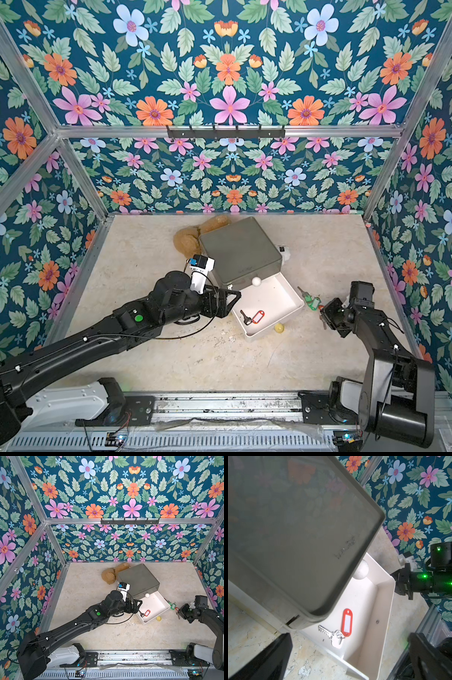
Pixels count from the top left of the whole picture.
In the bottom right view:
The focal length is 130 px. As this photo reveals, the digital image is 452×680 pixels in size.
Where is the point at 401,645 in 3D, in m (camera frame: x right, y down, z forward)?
(0.202, 0.237, 0.388)

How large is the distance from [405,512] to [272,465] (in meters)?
0.634

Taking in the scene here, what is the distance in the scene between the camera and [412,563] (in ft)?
1.208

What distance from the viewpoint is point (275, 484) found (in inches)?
4.97

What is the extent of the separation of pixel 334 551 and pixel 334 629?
164 mm

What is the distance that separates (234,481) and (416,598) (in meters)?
0.641

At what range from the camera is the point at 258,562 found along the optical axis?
0.296 feet

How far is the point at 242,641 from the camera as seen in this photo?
231 mm

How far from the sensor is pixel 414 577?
0.327 m

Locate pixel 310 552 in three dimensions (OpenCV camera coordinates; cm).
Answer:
(-2.5, -1.2, 11.2)

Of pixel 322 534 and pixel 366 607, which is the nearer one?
pixel 322 534

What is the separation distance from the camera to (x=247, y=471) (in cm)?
11.8

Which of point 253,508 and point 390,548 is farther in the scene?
point 390,548

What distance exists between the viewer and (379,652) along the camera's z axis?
0.701 feet

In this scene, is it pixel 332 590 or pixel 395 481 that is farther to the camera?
pixel 395 481

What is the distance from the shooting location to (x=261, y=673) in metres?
0.069

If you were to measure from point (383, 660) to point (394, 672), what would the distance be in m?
0.045
